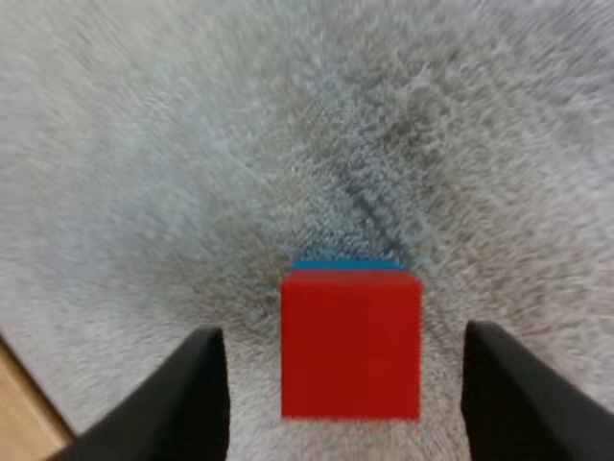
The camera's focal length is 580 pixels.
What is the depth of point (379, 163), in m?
0.23
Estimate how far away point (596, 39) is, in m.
0.23
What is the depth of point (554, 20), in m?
0.23
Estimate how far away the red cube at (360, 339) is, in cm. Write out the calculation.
True size ≈ 3.9 cm
Edges: (281, 339), (420, 339)
Size in pixels = 420 − 281 = 139 px
Distance from the camera = focal length × true size / size in pixels = 580 × 3.9 / 139 = 16.3 cm
